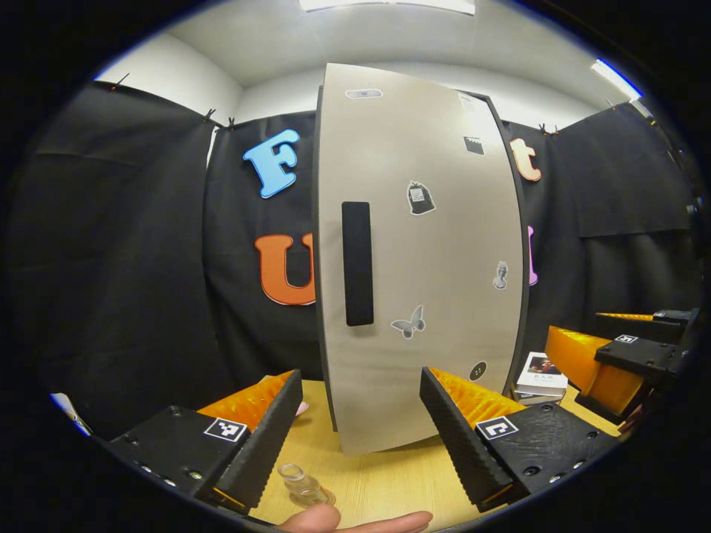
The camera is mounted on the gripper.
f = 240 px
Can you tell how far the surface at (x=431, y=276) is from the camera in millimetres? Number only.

299

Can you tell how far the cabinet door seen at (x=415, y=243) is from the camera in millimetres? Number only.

292

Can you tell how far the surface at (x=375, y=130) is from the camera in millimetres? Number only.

277

